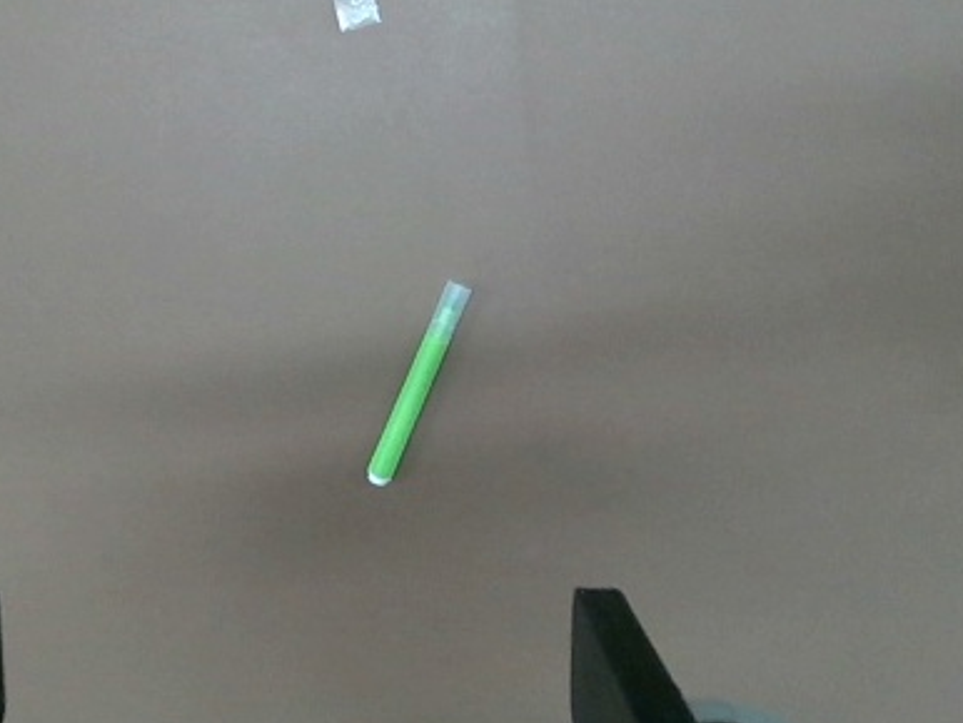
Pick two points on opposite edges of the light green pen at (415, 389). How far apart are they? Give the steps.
True size ≈ 12.9 cm
Edges: (375, 484), (460, 285)
Apparent size = √((460 - 375)² + (484 - 285)²) = 216 px
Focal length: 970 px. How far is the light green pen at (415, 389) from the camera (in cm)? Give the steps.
Depth = focal length × true size / apparent size = 970 × 12.9 / 216 = 57.9 cm
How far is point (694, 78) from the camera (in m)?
0.541
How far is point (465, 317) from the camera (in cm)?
56.6
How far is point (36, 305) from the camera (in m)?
0.578
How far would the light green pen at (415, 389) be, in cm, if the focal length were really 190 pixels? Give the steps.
Depth = focal length × true size / apparent size = 190 × 12.9 / 216 = 11.3 cm
